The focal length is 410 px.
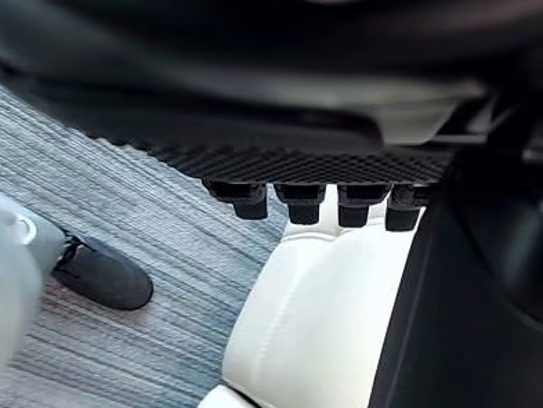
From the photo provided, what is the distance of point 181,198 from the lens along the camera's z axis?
25.50 inches

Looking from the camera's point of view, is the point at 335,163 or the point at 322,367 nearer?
the point at 335,163

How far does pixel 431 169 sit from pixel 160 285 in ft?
1.972

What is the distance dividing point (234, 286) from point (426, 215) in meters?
0.640

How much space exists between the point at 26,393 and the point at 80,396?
60 mm

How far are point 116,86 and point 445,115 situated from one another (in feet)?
0.141

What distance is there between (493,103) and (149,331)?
629 millimetres

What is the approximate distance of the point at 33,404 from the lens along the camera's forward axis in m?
0.542

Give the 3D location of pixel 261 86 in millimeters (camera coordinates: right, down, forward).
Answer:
(-1, -14, 56)

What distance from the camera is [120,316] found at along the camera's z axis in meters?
0.597

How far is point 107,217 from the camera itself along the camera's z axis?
59.9cm

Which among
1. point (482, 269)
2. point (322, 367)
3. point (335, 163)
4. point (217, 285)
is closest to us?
point (482, 269)

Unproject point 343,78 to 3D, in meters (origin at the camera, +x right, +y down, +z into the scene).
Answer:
(0.009, -0.015, 0.053)

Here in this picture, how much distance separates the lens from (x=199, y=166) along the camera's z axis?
3.22 inches

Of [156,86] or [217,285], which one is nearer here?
[156,86]

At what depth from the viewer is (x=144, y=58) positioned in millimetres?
56

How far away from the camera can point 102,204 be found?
599 mm

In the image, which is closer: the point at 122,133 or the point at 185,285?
the point at 122,133

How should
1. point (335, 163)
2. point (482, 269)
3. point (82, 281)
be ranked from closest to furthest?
point (482, 269) → point (335, 163) → point (82, 281)

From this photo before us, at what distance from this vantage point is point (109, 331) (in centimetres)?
58.9

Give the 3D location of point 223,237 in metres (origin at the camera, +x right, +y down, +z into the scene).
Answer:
(-0.076, 0.056, 0.677)

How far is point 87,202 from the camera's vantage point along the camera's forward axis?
0.591 meters

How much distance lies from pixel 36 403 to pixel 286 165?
0.611m
